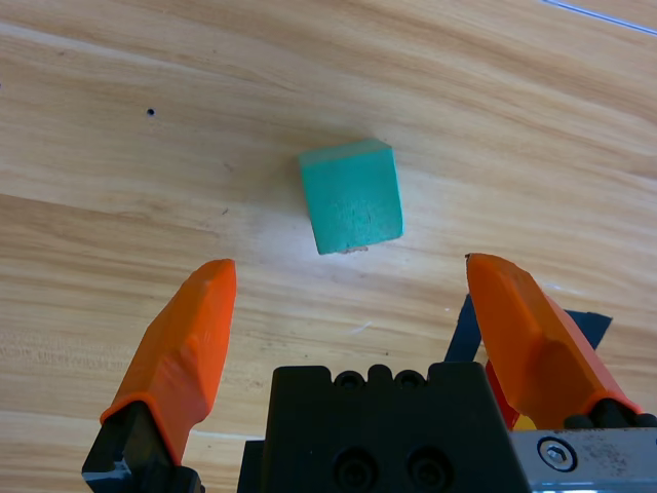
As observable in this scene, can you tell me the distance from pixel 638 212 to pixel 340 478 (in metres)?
0.26

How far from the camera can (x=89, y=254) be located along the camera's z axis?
21.5cm

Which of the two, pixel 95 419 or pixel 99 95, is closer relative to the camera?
pixel 99 95

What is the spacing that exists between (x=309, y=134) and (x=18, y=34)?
0.14 metres

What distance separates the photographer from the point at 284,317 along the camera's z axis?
239 mm

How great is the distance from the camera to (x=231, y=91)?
0.19m

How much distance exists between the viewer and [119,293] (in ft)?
0.74

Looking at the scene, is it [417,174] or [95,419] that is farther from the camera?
[95,419]

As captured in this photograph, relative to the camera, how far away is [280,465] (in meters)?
0.06

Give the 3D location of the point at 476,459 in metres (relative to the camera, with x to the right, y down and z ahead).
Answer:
(0.023, 0.033, 0.062)

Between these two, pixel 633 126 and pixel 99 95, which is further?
pixel 633 126

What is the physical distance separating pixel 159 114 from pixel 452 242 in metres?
0.17

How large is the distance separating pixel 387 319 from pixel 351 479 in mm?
185

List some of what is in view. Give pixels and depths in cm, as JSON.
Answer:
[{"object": "green cube", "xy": [350, 196], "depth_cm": 17.4}]

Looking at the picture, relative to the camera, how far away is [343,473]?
6.4 centimetres

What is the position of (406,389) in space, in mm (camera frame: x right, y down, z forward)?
(15, 26, 75)

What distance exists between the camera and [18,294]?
0.22 m

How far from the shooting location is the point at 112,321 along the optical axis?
231 mm
